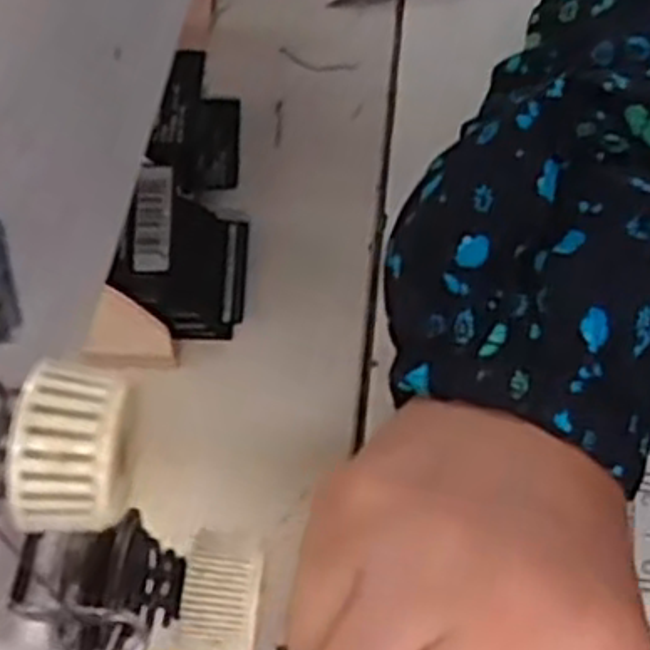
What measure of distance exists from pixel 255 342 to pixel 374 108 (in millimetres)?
95

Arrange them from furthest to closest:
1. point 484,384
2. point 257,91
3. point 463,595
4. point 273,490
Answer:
point 257,91 > point 273,490 > point 484,384 > point 463,595

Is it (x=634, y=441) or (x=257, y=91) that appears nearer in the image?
(x=634, y=441)

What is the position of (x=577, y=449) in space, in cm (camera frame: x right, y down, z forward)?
(5.9, 2.9, 24.9)

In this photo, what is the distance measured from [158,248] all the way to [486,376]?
0.10 metres

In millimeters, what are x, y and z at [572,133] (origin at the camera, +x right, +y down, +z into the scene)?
(64, -50, 269)

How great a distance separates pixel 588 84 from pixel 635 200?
1.27 inches

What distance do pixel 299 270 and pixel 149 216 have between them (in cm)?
5.7

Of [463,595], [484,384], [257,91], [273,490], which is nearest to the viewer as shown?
[463,595]

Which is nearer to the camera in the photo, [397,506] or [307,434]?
[397,506]

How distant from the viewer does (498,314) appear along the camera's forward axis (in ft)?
0.87

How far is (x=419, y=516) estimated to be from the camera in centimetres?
21.9

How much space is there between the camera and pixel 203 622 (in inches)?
6.65

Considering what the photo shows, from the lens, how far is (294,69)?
360 mm

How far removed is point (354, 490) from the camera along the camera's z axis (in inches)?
8.97

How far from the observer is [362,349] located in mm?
324

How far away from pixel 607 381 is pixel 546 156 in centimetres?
5.9

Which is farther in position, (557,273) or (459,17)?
(459,17)

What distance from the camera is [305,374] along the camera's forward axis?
0.32 metres

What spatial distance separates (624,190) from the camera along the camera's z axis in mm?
261

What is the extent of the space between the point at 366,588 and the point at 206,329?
12.0 cm

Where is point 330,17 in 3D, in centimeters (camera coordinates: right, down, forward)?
(0.2, -11.0, 37.1)

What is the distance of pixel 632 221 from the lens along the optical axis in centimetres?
25.2
